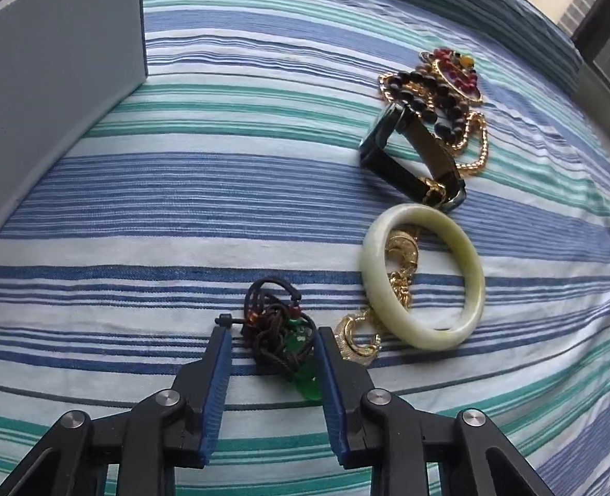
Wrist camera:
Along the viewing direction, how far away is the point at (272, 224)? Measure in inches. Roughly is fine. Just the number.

6

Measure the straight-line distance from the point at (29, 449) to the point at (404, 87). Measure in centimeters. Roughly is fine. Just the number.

34

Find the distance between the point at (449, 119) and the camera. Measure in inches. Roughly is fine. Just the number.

9

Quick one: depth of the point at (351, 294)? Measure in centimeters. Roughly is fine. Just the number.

15

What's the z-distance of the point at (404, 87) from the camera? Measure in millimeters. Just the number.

235

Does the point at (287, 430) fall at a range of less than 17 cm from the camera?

Yes.

